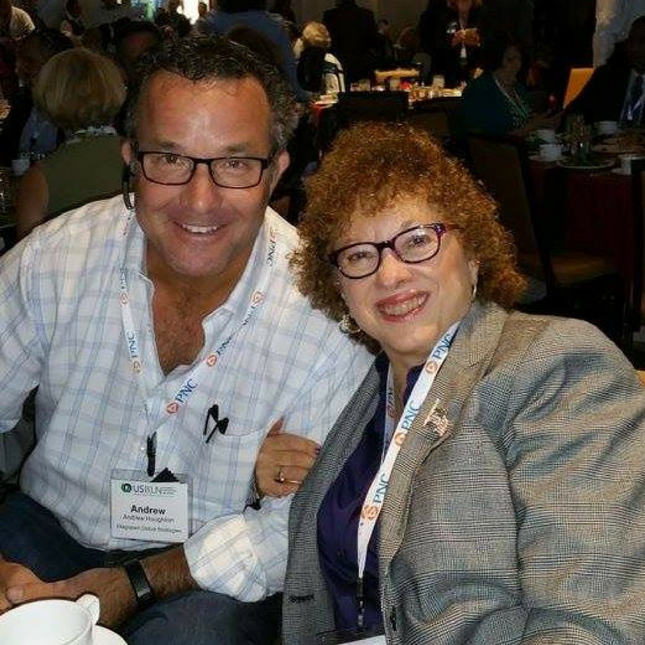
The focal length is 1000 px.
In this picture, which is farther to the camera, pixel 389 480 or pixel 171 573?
pixel 171 573

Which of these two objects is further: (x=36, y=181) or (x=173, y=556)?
(x=36, y=181)

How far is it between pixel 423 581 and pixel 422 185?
2.13ft

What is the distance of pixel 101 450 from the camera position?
2.00m

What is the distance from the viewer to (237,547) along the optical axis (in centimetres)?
187

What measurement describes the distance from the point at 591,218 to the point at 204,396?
315cm

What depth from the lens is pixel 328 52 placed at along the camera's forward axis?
34.9 feet

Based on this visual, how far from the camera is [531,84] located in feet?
38.2

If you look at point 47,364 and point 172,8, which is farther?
point 172,8

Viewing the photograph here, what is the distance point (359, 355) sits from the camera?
1.93 meters

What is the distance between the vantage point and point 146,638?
176cm

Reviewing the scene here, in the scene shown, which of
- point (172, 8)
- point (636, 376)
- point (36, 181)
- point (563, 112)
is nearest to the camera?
point (636, 376)

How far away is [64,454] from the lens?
2027 millimetres

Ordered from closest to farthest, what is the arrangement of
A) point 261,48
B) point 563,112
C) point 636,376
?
point 636,376 < point 261,48 < point 563,112

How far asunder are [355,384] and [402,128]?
492 mm

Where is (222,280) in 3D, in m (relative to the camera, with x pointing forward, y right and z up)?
(2.00, -0.20, 0.08)

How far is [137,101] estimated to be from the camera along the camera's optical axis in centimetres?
192

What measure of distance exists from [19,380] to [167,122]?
660 mm

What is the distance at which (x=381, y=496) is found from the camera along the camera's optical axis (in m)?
1.60

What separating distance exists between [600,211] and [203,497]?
3137mm

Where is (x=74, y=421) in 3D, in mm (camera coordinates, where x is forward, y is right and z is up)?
(2018, -502, -200)

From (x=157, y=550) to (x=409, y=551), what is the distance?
776mm

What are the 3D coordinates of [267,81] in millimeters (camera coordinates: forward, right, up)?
(1916, -106, 463)
